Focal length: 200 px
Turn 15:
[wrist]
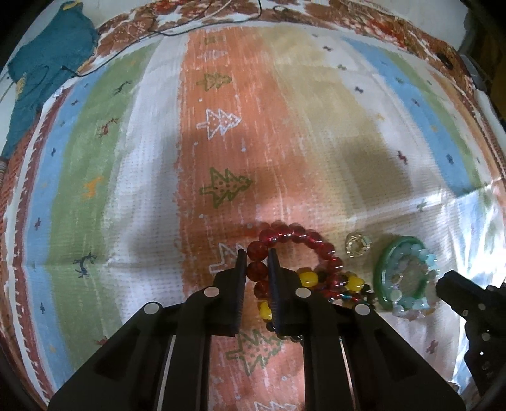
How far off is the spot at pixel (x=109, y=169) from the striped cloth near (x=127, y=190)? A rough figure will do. 40 mm.
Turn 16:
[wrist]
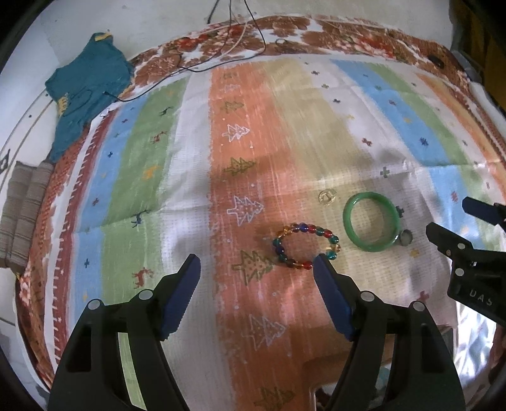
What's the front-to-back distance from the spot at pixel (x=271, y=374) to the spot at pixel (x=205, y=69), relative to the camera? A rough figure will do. 262 mm.
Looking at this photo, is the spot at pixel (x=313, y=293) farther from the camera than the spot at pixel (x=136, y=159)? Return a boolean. False
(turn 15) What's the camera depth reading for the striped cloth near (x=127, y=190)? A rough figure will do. 147 mm.
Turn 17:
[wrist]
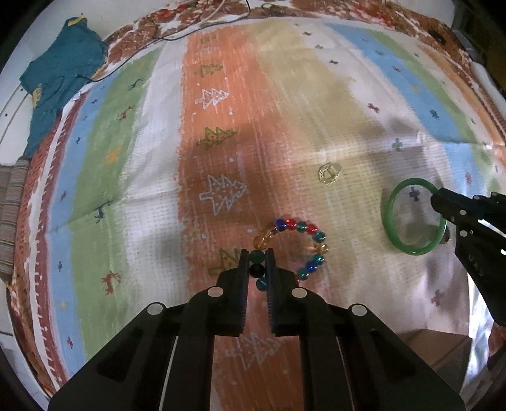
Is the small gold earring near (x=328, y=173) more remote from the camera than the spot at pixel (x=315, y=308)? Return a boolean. True
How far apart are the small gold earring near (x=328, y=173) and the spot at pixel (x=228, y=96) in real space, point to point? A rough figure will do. 150 mm.
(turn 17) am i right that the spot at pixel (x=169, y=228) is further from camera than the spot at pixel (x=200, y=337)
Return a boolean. True
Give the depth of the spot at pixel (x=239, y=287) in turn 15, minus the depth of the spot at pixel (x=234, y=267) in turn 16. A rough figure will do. -109 mm.
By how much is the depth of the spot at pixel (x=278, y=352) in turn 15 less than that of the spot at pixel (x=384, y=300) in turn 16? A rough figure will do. 44 mm.
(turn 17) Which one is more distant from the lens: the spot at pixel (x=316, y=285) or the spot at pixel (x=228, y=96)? The spot at pixel (x=228, y=96).
